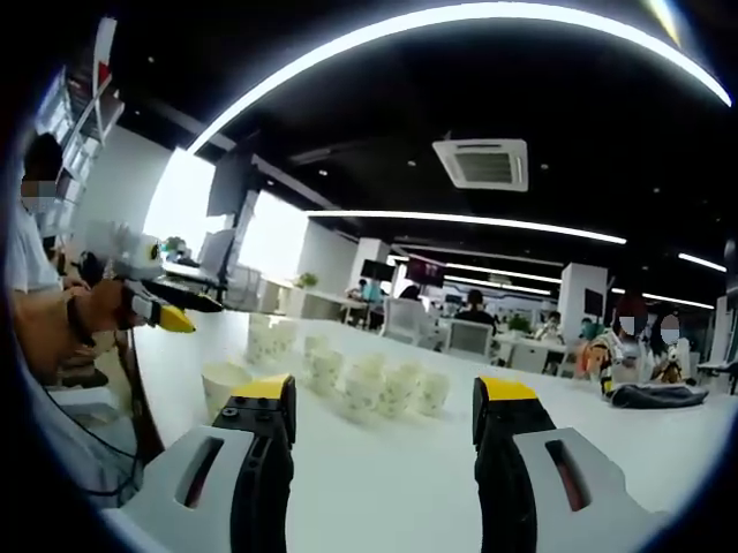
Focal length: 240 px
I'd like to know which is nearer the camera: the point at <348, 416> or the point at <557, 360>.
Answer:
the point at <348, 416>
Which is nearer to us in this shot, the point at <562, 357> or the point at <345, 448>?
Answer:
the point at <345, 448>
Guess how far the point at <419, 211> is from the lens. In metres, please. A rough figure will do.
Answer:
approximately 4.7 meters
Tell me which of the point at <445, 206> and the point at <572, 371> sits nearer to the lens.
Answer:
the point at <572, 371>
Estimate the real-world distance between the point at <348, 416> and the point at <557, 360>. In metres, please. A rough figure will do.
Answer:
approximately 3.0 meters
